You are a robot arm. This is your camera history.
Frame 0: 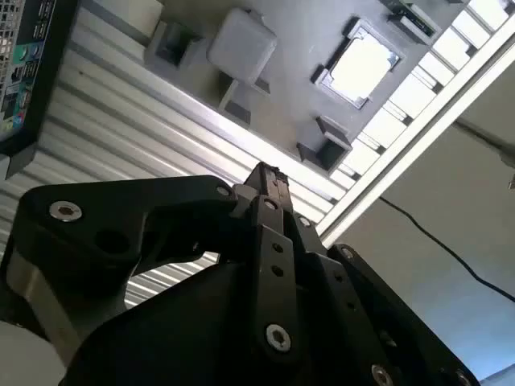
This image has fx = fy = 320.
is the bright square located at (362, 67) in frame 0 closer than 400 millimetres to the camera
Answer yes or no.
yes
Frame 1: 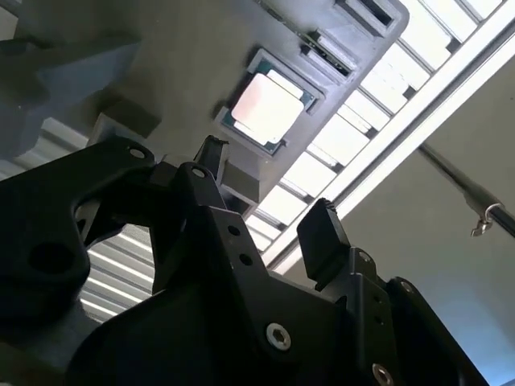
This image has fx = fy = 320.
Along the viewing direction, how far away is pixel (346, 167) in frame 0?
358 millimetres
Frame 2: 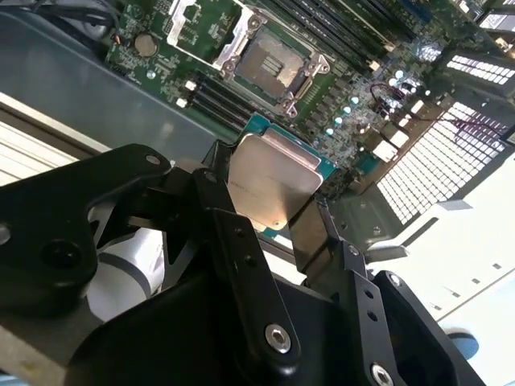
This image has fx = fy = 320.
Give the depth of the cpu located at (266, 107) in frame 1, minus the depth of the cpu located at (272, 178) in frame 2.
84 millimetres
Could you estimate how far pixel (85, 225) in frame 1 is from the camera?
82 millimetres
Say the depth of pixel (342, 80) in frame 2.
328 millimetres
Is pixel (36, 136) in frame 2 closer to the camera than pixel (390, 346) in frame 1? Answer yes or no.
no
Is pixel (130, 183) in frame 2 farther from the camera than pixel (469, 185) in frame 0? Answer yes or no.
no
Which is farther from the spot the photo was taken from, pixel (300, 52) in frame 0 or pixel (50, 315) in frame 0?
pixel (300, 52) in frame 0
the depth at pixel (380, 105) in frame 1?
247 millimetres
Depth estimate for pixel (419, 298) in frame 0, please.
1719 millimetres
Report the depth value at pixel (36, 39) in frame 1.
217 millimetres
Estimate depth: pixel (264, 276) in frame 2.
76 millimetres
